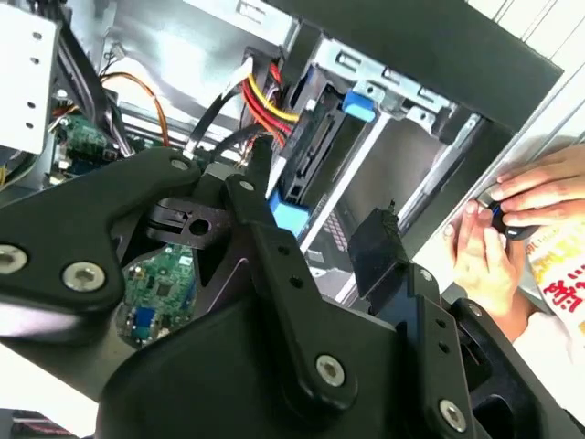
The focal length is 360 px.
**The spot at pixel [550, 367] nearer to the lens than the point at [311, 155]? Yes or no?**
No

**How far back from the spot at pixel [244, 298] is the spot at pixel [222, 126] along the optical axis? Reply in plain English.**
Looks like 26 cm.

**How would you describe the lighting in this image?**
Bright, with some overexposed areas

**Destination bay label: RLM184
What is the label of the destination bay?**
RLM184

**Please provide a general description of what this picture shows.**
A black robotic gripper is positioned over an open metal chassis containing electronics and wiring, while a person's hands are visible at the right.

**Please tell me the depth of the spot at pixel [335, 173] as seen from the camera. Reply in plain English.**
21 cm or so.

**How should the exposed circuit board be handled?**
Gently, by its edges

